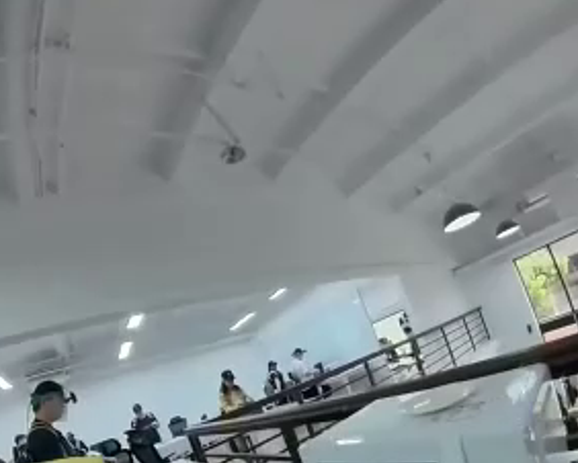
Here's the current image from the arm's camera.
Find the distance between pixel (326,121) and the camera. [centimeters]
379.6 centimeters
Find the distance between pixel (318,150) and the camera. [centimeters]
423.8 centimeters
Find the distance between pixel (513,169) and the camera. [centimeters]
556.0 centimeters
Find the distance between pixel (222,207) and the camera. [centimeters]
359.3 centimeters
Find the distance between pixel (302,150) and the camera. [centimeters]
413.0 centimeters
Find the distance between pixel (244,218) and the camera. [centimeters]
370.0 centimeters
